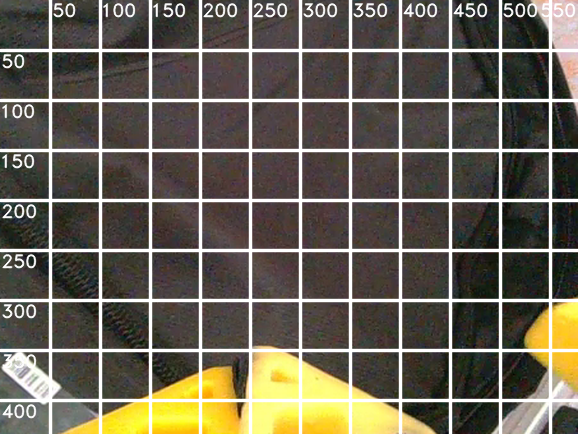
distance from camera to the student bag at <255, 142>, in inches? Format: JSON {"result_in": 9.8}
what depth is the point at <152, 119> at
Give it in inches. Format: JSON {"result_in": 8.6}
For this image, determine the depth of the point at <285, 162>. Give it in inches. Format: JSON {"result_in": 10.1}
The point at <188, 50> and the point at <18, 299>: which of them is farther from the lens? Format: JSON {"result": "point at <188, 50>"}
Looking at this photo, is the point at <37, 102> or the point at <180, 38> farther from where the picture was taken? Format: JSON {"result": "point at <180, 38>"}
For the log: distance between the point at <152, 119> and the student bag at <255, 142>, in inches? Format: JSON {"result_in": 2.1}
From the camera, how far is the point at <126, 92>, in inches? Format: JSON {"result_in": 8.4}
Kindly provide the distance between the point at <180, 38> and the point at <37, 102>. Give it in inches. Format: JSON {"result_in": 2.9}
